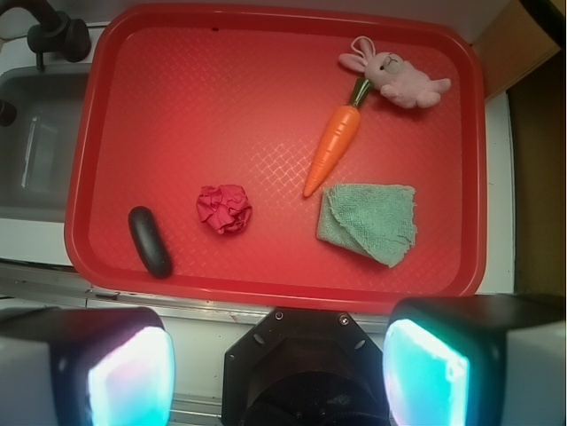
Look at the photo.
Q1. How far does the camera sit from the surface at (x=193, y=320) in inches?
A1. Approximately 11.1 in

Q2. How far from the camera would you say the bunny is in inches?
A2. Approximately 10.7 in

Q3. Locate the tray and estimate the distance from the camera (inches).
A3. (x=177, y=80), 12.0 in

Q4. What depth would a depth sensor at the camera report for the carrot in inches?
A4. Approximately 10.9 in

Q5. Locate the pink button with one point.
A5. I can't see the pink button here.

